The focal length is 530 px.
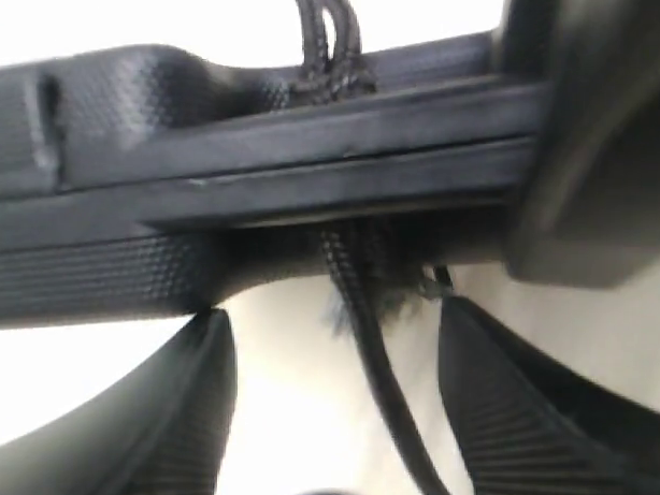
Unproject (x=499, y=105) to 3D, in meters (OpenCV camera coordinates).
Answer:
(0.026, -0.022, 0.082)

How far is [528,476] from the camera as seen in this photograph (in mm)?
73

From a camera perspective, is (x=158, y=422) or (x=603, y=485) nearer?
(x=603, y=485)

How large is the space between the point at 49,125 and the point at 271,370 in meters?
0.169

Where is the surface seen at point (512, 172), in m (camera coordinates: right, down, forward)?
(0.029, -0.012, 0.084)

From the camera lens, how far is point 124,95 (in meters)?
0.091

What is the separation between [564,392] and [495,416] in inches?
0.56

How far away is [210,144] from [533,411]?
0.064 meters

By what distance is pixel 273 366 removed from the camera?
0.797 ft

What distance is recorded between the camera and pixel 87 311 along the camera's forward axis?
0.330ft

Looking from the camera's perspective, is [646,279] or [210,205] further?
[646,279]

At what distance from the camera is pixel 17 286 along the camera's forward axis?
101 millimetres

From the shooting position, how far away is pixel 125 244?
96mm

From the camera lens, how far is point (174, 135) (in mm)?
92

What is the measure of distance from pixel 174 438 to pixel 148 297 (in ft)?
0.089

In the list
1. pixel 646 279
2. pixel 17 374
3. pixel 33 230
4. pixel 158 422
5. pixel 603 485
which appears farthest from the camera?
pixel 17 374

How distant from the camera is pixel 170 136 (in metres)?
0.092
